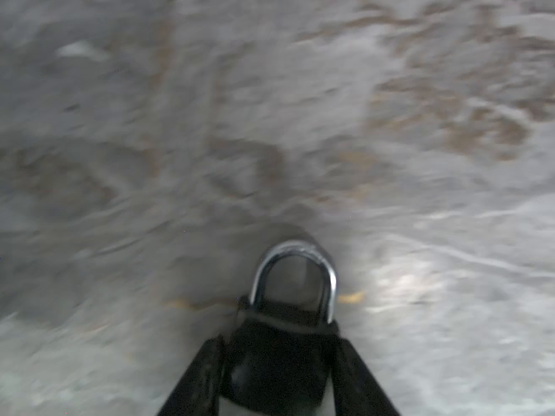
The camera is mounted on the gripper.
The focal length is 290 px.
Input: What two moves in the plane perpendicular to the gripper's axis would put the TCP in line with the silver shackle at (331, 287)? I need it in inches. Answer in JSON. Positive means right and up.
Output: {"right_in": 0.7, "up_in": 0.9}
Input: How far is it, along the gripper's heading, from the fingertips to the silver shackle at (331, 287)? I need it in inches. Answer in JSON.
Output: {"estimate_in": 0.3}
